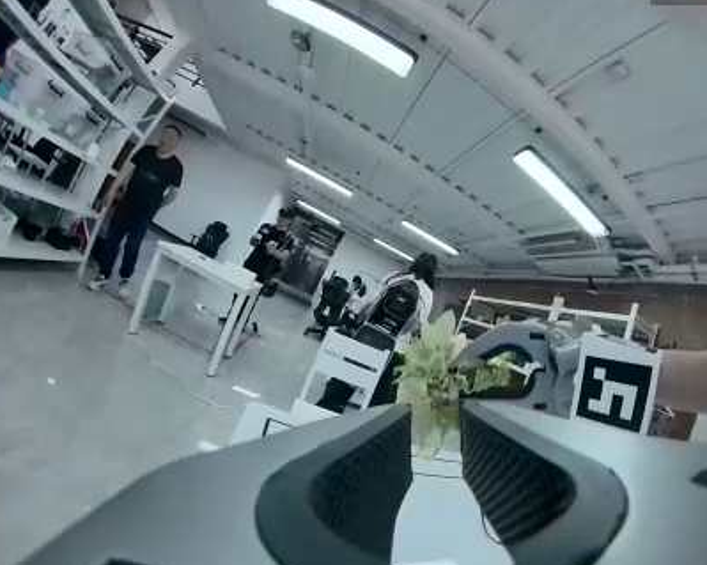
<question>For this image, determine the depth of the spot at pixel column 335, row 307. Answer in metres. Round it.</question>
<answer>Around 4.5 meters</answer>
<question>For this image, determine the depth of the spot at pixel column 279, row 133. Answer in metres. Round it.</question>
<answer>Around 4.3 meters</answer>
<question>For this image, determine the depth of the spot at pixel column 443, row 201. Answer in metres. Round it.</question>
<answer>Around 3.6 meters</answer>
